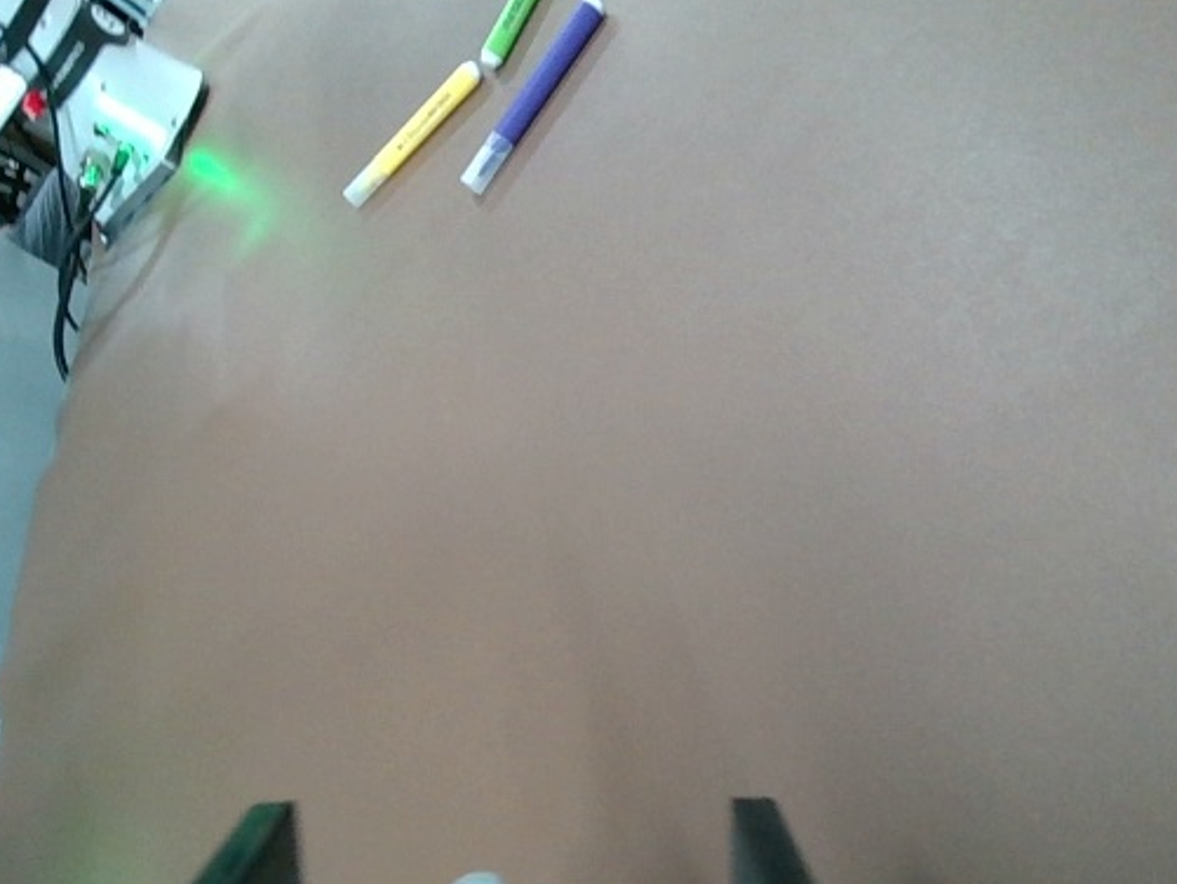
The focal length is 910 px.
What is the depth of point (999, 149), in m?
0.323
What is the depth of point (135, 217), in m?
1.081
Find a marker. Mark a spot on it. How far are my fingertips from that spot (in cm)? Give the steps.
Where the fingertips would meet: at (514, 828), depth: about 16.4 cm
Marker: at (461, 83), depth: about 61.0 cm
Ahead = object depth - fingertip depth = 61.0 - 16.4 = 44.6 cm
Right of the fingertips: about -6.5 cm
Down from the fingertips: about -33.9 cm
Total distance = sqrt(ahead^2 + right^2 + down^2) = sqrt(44.6^2 + (-6.5)^2 + (-33.9)^2) = 56.4 cm
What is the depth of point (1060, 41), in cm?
32.3
